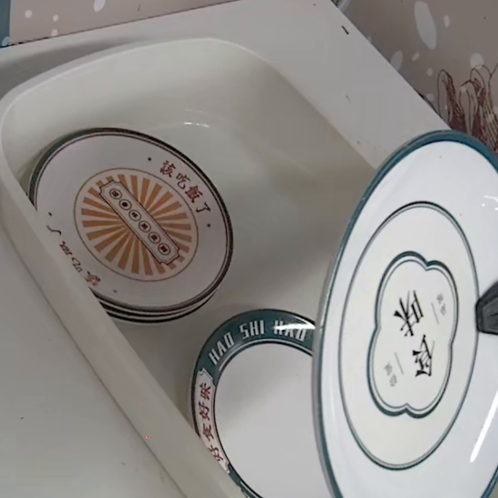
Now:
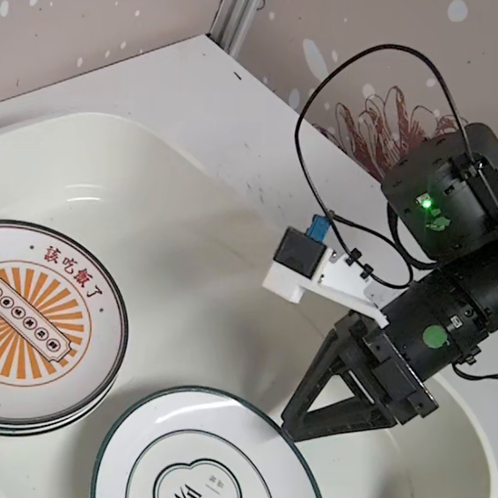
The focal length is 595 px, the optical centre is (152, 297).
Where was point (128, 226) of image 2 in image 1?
[236, 155]
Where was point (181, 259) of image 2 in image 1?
[284, 195]
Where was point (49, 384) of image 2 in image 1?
[159, 283]
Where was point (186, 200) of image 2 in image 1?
[296, 136]
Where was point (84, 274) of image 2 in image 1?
[194, 191]
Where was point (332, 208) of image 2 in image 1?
hidden
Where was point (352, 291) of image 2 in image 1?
moved
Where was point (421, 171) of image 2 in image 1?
moved
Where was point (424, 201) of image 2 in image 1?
moved
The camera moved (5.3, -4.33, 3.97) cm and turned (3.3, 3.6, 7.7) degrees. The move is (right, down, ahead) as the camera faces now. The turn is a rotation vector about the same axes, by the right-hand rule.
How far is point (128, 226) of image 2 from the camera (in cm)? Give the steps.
Match in image 1: (236, 155)
Lens distortion: small, but non-square pixels can throw off triangulation
Depth by eye ≈ 58.8 cm
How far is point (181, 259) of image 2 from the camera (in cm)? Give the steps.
Match in image 1: (284, 195)
Lens distortion: small, but non-square pixels can throw off triangulation
Depth by eye ≈ 58.2 cm
